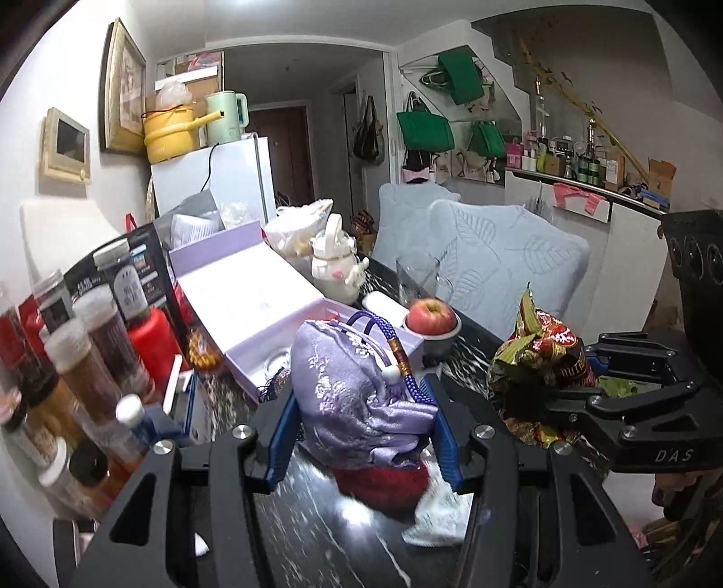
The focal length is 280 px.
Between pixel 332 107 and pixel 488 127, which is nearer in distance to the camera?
pixel 488 127

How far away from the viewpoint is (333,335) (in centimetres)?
10.1

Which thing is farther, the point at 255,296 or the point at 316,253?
the point at 316,253

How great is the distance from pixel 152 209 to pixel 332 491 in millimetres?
841

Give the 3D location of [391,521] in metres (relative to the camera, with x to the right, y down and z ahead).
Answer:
(0.033, 0.224, 0.224)

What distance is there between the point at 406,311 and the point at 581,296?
1.401 m

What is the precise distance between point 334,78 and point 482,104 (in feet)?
5.367

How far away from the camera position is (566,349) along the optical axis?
0.099 m

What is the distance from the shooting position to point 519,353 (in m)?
0.102

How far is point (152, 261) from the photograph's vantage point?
385mm

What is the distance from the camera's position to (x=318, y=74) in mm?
2165

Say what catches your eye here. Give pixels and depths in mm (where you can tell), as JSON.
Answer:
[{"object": "lilac silk drawstring pouch", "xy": [348, 389], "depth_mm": 87}, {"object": "white teapot", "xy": [337, 267], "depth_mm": 543}, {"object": "red bottle", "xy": [154, 344], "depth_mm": 306}, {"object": "glass", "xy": [418, 276]}, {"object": "metal bowl", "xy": [432, 348], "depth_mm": 422}, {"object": "dark marble table", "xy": [316, 534], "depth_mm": 213}]

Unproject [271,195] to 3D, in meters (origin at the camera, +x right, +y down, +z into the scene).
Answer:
(-0.376, -0.469, 1.074)

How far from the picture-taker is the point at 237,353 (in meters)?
0.409

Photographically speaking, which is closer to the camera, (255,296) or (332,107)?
(255,296)

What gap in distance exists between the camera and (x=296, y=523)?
223 mm

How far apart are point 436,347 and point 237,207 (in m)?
0.732

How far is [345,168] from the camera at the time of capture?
3.085 meters
